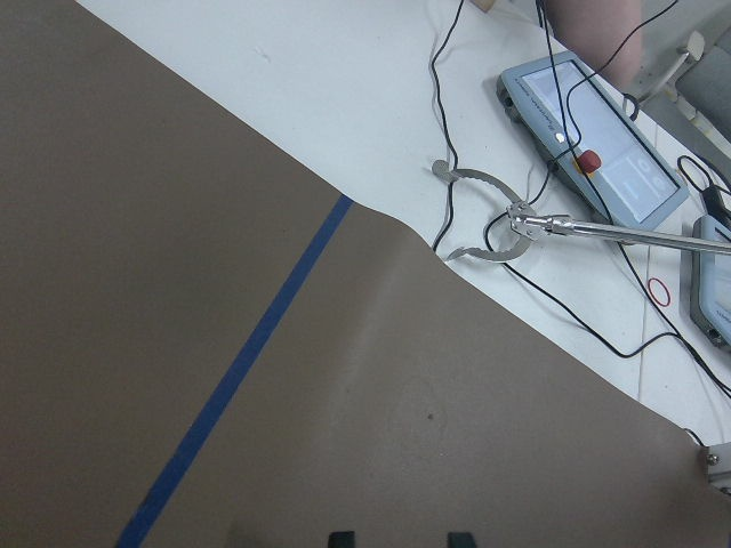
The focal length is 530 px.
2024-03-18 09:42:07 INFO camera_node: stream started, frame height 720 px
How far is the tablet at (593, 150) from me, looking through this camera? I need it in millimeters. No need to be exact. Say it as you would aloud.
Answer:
seven hundred forty-five millimetres
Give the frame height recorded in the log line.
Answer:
720 px
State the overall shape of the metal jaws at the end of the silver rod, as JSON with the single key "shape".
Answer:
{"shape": "curved, like an open claw"}
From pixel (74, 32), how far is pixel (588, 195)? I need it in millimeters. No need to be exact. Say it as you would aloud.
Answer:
five hundred ninety-seven millimetres
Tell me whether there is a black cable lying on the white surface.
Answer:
Yes, black cables lie across the white surface.
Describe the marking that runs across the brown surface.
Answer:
A straight blue stripe runs diagonally across the brown surface.
